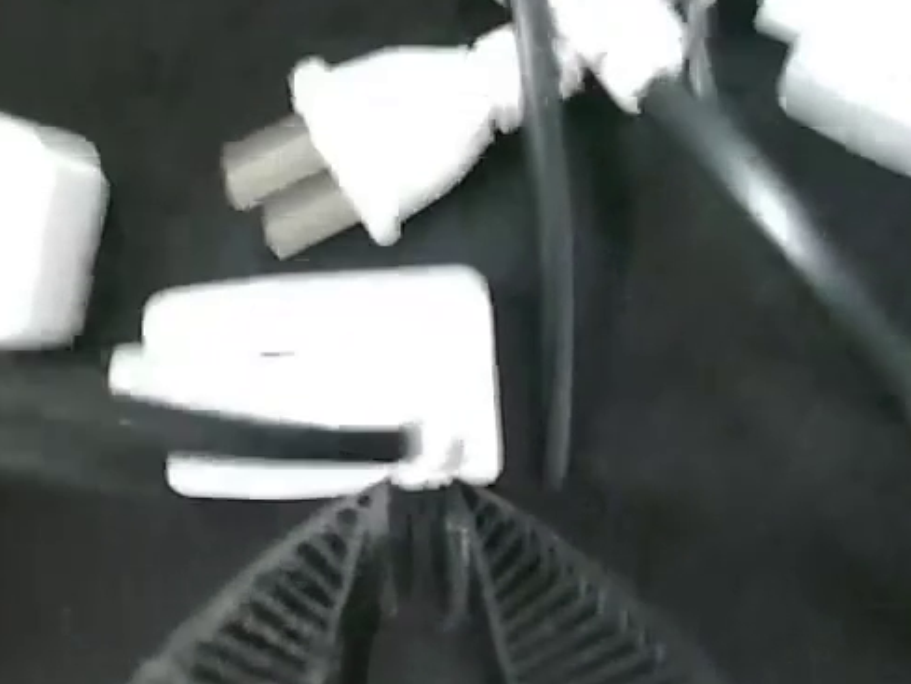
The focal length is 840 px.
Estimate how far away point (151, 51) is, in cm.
13.2
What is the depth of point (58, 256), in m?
0.127
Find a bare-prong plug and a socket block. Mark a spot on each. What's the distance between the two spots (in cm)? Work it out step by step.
Bare-prong plug: at (386, 125), depth ≈ 11.6 cm
Socket block: at (330, 368), depth ≈ 12.9 cm
Gap in the image plane ≈ 3.5 cm
Depth gap = 12.9 − 11.6 = 1.3 cm
Total distance = √(gap in the image plane² + depth gap²) = √(3.5² + 1.3²) = 3.7 cm
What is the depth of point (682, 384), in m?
0.136
